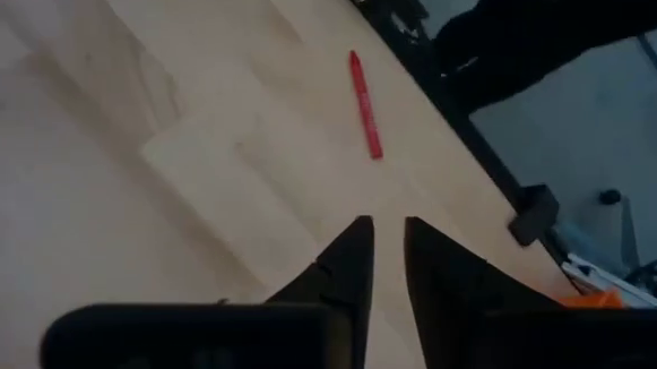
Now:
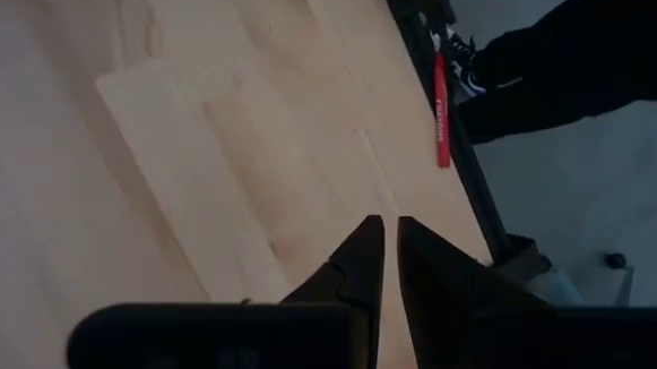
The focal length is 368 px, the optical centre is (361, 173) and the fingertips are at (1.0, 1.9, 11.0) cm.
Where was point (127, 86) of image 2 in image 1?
[167, 146]
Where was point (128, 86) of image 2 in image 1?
[168, 146]
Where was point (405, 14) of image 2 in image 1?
[380, 20]
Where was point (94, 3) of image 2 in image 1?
[121, 83]
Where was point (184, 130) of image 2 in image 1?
[226, 170]
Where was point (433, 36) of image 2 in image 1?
[412, 32]
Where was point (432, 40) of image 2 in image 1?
[411, 35]
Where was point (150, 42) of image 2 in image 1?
[176, 104]
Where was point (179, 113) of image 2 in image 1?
[217, 157]
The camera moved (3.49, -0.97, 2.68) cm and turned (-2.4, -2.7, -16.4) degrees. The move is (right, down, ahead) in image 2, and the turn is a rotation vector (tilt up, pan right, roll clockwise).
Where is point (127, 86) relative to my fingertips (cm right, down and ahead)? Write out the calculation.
In image 1: (167, 146)
Lens distortion: small
With the camera's turn undone = (167, 146) rotated by (2.4, 2.7, 16.4) degrees = (204, 81)
Shift in x = 204 - 127 = 77 px
Pixels from centre = 204 - 361 = -157 px
Depth = (focal length × move right - pixels from centre × move ahead) / shift = (368 × 3.49 - (-157) × 2.68) / 77 = (1284.32 - (-420.76)) / 77 = 1705.08 / 77 = 22.1 cm
Right of the camera ≈ -14.3 cm
Down from the camera ≈ -5.3 cm
From the fingertips = (right, down, depth) - fingertips = (-14.3, -5.3, 22.1) - (1.0, 1.9, 11.0) = (-15.3, -7.2, 11.1) cm
If I closed now, would that point be between the fingertips? no
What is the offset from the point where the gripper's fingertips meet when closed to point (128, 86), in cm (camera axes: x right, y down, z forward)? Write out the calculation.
In image 1: (168, 146)
Lens distortion: small
With the camera's turn undone = (168, 146) rotated by (2.4, 2.7, 16.4) degrees = (205, 81)
Shift in x = 205 - 128 = 77 px
Pixels from centre = 205 - 361 = -156 px
Depth = (focal length × move right - pixels from centre × move ahead) / shift = (368 × 3.49 - (-156) × 2.68) / 77 = (1284.32 - (-418.08)) / 77 = 1702.4 / 77 = 22.1 cm
Right of the camera ≈ -14.2 cm
Down from the camera ≈ -5.3 cm
From the fingertips = (right, down, depth) - fingertips = (-14.2, -5.3, 22.1) - (1.0, 1.9, 11.0) = (-15.2, -7.2, 11.1) cm
If I closed now, would that point be between the fingertips? no
